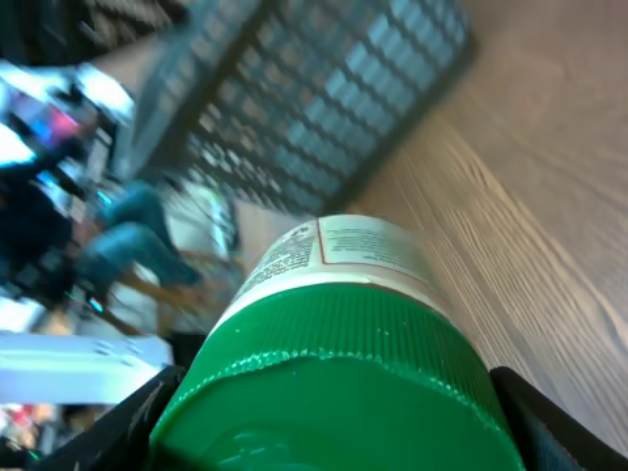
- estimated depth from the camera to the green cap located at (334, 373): 66 mm
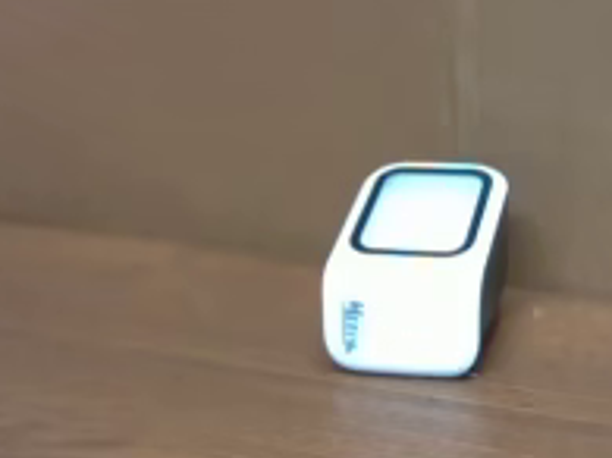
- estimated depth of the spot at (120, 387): 595 mm
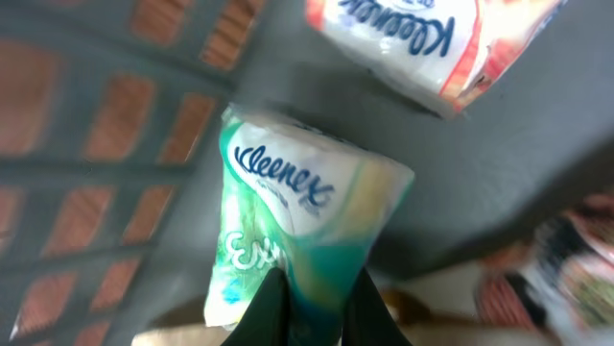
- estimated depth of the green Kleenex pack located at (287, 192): 73 mm
